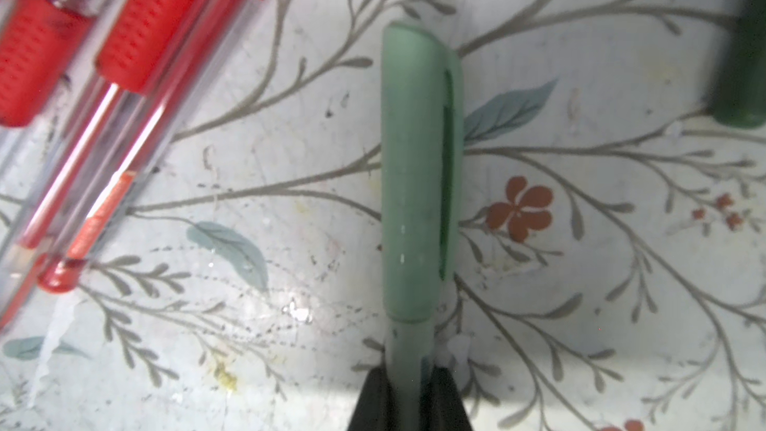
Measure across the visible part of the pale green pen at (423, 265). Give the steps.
Real size ~ 1.8 cm
Opposite edges: (383, 265), (452, 265)
Apparent size = 452 - 383 = 69 px
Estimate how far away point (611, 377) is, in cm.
9.7
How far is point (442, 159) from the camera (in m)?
0.081
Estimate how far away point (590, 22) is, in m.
0.077
